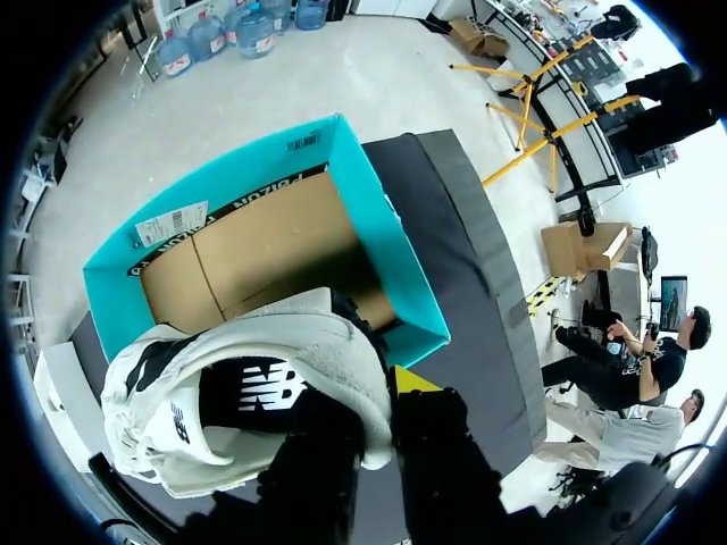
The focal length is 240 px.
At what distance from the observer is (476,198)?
449mm

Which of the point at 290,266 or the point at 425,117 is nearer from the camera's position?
the point at 290,266

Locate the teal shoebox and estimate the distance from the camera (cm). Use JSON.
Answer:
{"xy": [375, 228], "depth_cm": 29.0}

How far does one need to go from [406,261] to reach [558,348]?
2157 mm

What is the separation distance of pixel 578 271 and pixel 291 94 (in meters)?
2.350

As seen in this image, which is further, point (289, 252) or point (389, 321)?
point (389, 321)

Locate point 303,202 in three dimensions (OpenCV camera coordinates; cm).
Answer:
(-12.1, -12.1, 34.8)

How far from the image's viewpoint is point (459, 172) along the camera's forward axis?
0.440 metres

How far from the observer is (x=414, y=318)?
309 millimetres

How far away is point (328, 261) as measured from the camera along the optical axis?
0.359 metres

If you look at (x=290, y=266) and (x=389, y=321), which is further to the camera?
(x=389, y=321)

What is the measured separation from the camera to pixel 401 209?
403 mm

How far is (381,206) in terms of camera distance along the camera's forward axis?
0.244 metres

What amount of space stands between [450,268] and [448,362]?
178 millimetres

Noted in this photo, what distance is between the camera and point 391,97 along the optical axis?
1.236 m

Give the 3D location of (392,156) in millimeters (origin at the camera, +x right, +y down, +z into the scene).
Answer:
(22, -229, 401)

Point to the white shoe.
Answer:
(261, 374)

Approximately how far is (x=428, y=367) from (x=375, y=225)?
274 millimetres

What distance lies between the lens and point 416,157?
1.359ft
